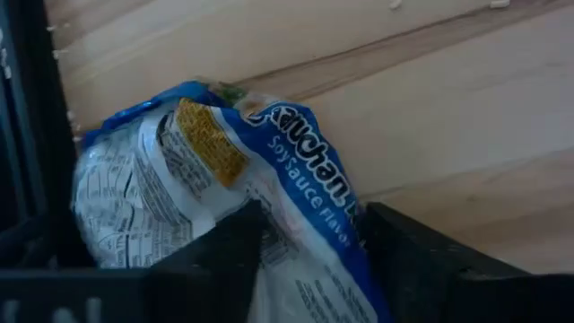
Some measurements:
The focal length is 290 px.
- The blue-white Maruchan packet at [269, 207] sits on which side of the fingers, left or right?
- left
